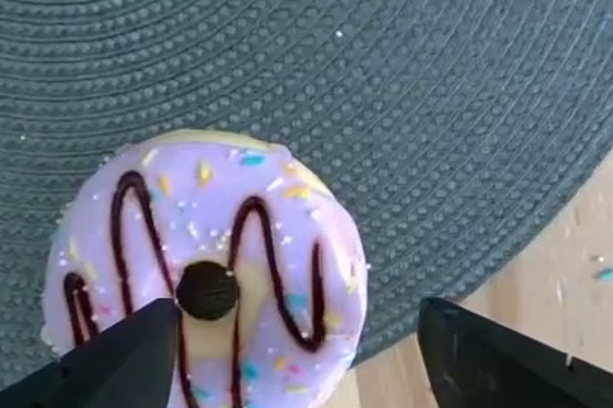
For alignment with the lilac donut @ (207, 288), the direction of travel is left.
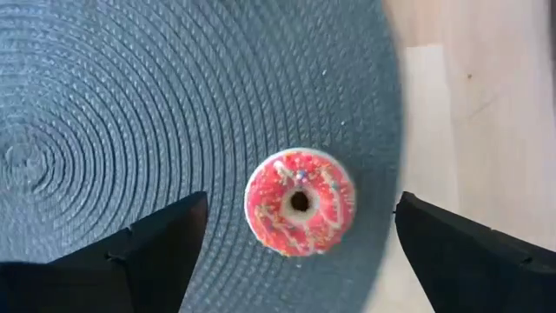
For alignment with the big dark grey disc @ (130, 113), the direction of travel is left.
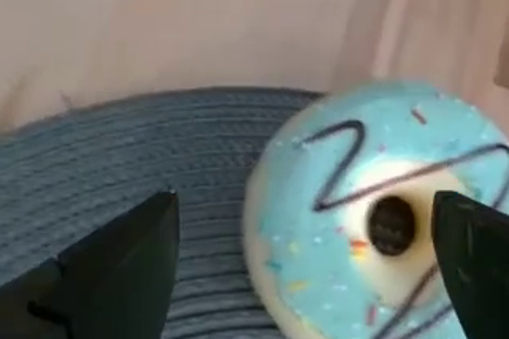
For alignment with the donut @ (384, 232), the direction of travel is right.
